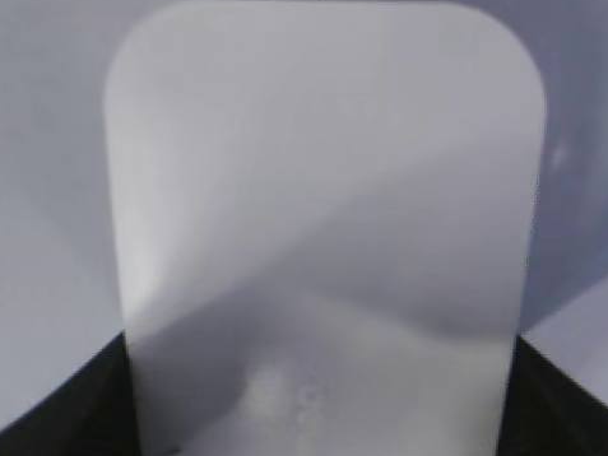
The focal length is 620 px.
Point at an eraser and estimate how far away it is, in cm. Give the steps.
Location: (323, 205)
Opposite edges: (119, 280), (524, 280)
Size in the image = 524 − 119 = 405 px
True size ≈ 6.3 cm
Distance from the camera = focal length × true size ÷ size in the image = 620 × 6.3 ÷ 405 = 9.6 cm
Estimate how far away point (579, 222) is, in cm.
12.0
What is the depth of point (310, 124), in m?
0.089
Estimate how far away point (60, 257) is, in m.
0.128
